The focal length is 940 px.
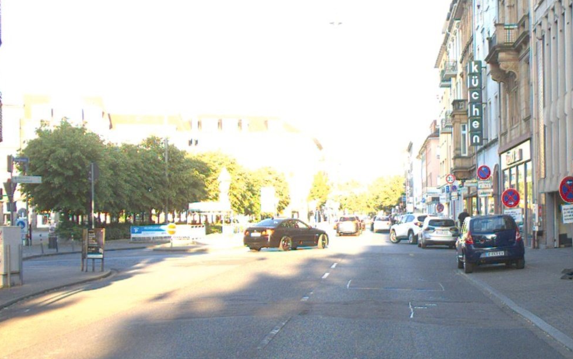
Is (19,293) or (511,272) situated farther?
(511,272)

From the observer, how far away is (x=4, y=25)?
29.9m

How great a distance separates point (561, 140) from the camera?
32.2 metres

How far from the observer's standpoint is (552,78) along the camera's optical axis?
34.3 metres

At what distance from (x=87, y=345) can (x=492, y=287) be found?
34.6ft

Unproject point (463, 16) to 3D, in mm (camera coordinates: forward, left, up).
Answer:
(68612, -12988, 11398)

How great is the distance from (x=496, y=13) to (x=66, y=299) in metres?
35.5

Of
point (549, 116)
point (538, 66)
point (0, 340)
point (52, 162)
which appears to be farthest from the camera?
point (52, 162)

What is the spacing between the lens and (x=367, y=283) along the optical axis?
21157mm

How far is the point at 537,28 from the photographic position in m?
36.3

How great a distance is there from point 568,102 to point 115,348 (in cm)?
2267

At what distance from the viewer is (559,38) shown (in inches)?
1271

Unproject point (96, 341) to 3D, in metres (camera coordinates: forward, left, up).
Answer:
(12.87, 2.51, -2.05)

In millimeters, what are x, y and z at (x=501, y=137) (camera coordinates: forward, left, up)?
(48714, -11268, 2120)

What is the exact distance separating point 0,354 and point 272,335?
334cm

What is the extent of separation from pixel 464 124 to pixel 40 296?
155ft

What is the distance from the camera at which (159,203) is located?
80.3m

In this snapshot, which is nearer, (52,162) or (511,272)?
(511,272)

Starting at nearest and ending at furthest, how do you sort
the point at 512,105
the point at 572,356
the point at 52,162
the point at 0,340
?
the point at 572,356 → the point at 0,340 → the point at 512,105 → the point at 52,162

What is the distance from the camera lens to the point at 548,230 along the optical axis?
36.0 m

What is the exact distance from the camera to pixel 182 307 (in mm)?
17093

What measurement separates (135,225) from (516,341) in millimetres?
69142

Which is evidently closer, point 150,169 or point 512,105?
point 512,105
